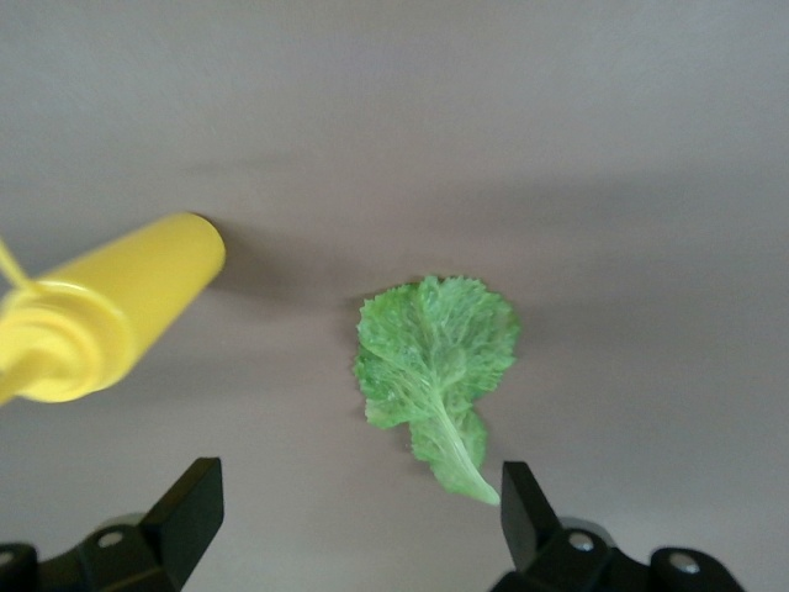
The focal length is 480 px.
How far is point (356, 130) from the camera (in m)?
0.287
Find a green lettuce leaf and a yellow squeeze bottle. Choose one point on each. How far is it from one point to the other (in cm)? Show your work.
Green lettuce leaf: pixel (437, 338), depth: about 31.7 cm
Yellow squeeze bottle: pixel (78, 326), depth: about 16.3 cm
Difference in the image plane: about 13.7 cm
Depth difference = 31.7 - 16.3 = 15.4 cm
Total distance = sqrt(difference in the image plane^2 + depth difference^2) = sqrt(13.7^2 + 15.4^2) = 20.6 cm
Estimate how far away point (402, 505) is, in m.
0.388
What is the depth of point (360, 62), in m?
0.274
